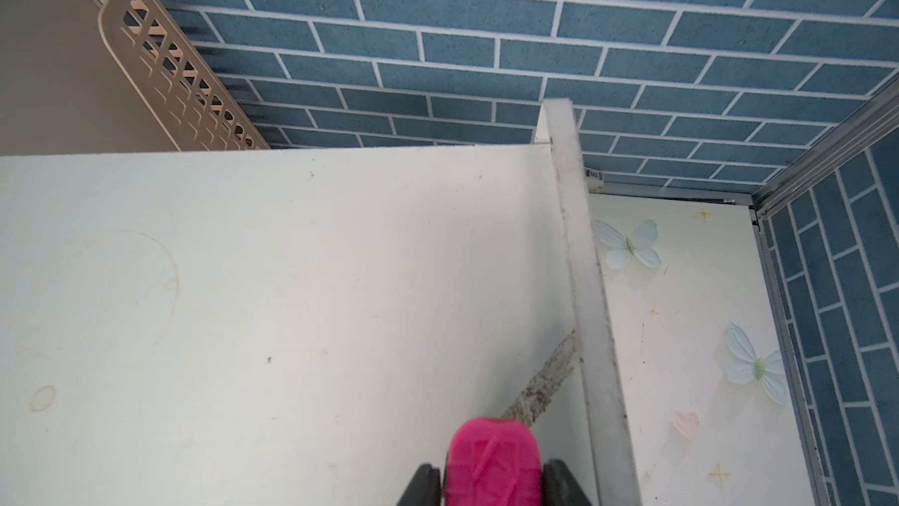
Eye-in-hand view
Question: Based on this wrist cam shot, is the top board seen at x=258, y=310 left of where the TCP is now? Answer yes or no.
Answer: yes

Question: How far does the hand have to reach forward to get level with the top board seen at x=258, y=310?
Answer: Still 2.1 inches.

